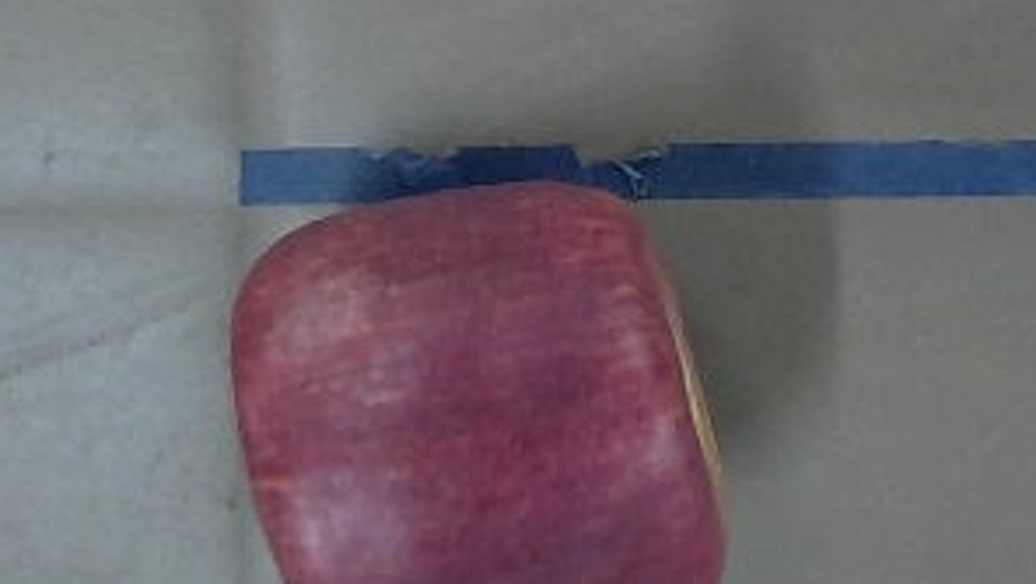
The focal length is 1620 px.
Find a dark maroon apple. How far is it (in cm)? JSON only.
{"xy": [481, 463], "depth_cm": 22.0}
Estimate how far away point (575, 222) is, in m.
0.24
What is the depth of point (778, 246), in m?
0.29
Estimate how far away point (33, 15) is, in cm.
28.7
